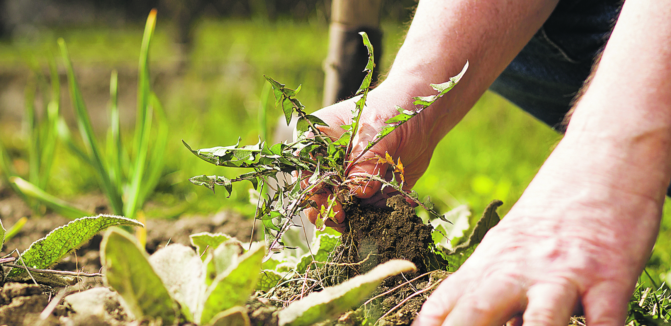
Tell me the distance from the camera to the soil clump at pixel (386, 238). Maybe 401 mm.
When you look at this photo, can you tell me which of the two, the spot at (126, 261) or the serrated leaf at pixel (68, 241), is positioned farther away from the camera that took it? It's the serrated leaf at pixel (68, 241).
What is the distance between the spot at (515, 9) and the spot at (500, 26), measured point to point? My estimate is 25 mm.
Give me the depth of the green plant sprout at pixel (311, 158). The green plant sprout at pixel (311, 158) sits about 415 mm away.
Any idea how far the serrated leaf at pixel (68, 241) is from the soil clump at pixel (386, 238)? 236 mm
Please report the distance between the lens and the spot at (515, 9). Approximately 534 mm.
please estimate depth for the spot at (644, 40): Approximately 345 mm.
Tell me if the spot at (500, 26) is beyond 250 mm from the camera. Yes
